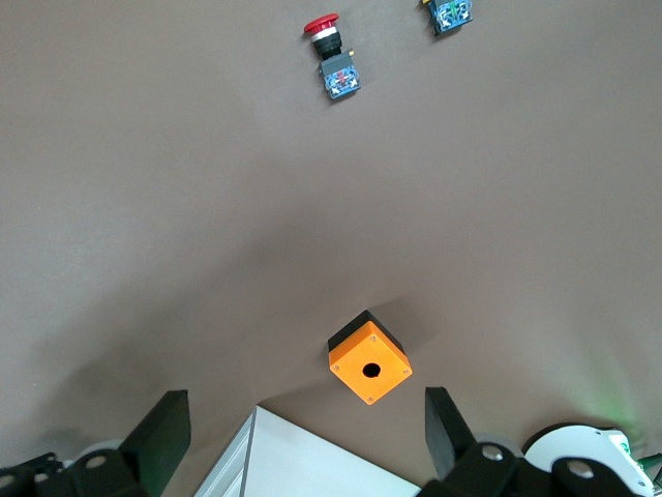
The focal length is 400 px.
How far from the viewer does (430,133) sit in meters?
0.461

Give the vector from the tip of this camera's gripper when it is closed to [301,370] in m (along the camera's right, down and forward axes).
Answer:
(-0.033, 0.106, 0.389)

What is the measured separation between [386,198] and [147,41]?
1.017 feet

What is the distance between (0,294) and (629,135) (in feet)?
2.609

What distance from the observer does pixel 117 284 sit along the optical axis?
501 millimetres

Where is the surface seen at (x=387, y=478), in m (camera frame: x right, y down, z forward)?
(0.081, 0.346, 0.601)

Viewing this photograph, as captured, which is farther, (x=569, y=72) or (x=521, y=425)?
(x=521, y=425)

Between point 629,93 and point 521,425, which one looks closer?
point 629,93

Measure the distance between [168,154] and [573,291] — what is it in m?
0.544

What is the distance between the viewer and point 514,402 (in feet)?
1.934

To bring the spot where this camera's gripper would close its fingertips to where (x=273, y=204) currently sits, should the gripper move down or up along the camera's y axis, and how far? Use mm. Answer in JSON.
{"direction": "up", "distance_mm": 114}

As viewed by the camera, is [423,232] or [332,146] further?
[423,232]

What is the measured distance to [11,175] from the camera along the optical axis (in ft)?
1.486

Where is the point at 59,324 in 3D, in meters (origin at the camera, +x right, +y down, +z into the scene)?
(-0.356, 0.097, 0.514)

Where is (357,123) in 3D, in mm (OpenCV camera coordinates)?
(27, -143, 454)

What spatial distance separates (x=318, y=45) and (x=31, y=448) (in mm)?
670

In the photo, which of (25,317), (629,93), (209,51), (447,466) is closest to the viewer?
(447,466)

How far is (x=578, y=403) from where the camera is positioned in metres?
0.596

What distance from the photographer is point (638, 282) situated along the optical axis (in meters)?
0.536

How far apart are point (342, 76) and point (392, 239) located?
0.199 metres

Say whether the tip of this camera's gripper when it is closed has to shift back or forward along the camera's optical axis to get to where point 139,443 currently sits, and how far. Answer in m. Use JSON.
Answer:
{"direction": "back", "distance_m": 0.050}

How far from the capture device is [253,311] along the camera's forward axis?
20.53 inches

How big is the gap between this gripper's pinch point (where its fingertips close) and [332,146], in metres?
0.347

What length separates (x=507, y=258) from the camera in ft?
1.691

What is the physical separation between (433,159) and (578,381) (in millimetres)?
402

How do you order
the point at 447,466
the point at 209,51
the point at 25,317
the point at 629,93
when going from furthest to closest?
the point at 25,317 > the point at 629,93 > the point at 209,51 > the point at 447,466

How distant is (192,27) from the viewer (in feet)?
1.361
